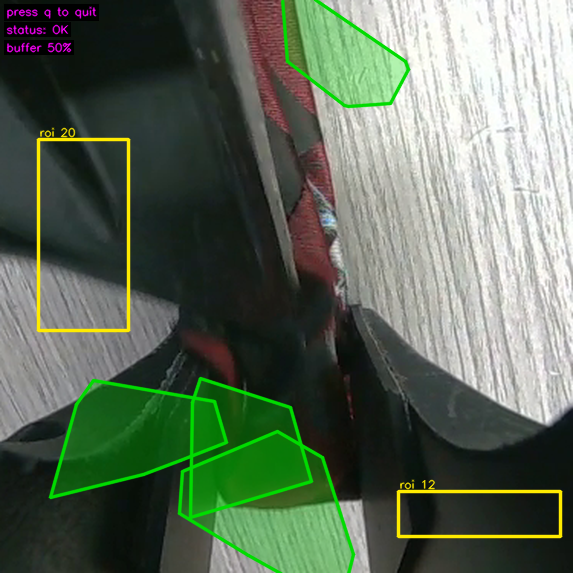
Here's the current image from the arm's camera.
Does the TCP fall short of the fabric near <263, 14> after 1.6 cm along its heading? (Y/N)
Y

